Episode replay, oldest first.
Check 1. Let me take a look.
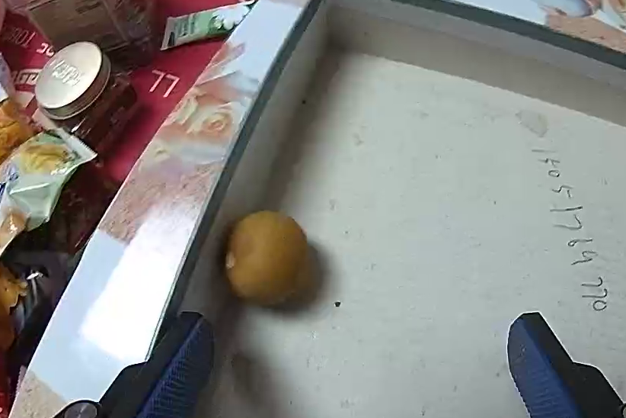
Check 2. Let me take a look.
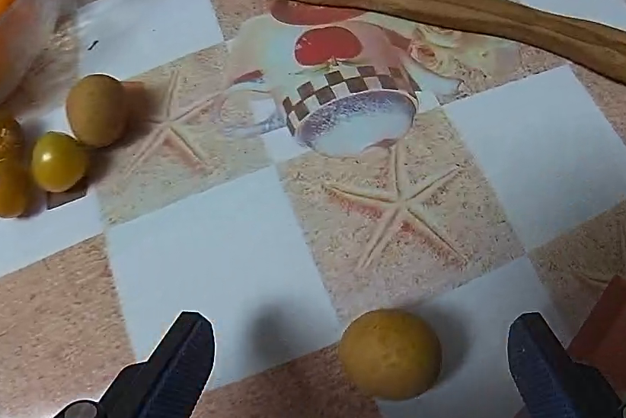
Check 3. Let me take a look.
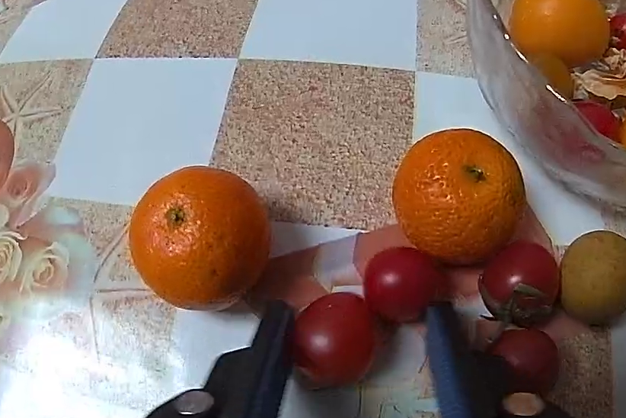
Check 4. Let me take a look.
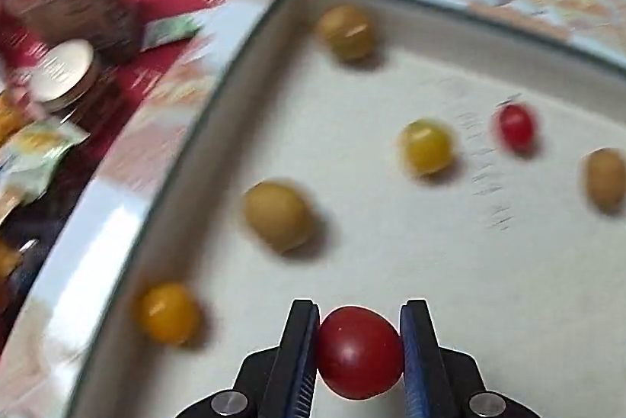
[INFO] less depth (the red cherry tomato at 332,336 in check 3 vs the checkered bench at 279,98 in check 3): red cherry tomato
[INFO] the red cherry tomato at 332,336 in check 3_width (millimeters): 25
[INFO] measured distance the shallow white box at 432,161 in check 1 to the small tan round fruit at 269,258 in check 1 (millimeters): 70
